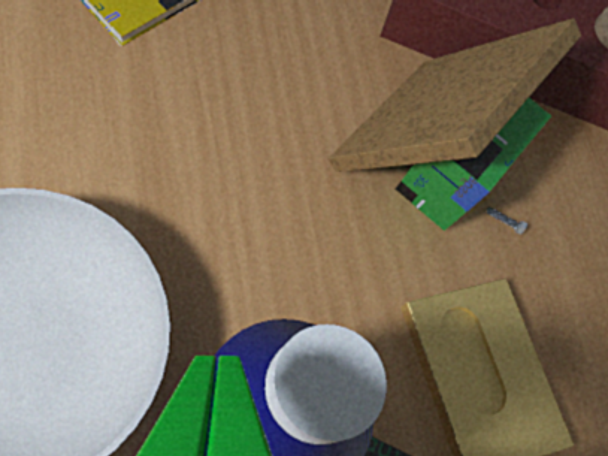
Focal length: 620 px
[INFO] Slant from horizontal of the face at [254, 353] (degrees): 63
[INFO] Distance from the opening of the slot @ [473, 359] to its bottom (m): 0.004
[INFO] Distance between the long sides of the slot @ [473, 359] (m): 0.025
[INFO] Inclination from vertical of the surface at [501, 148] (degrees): 90
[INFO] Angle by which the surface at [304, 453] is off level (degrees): 63
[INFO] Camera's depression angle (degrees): 63
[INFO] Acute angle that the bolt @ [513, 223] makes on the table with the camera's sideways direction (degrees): 26
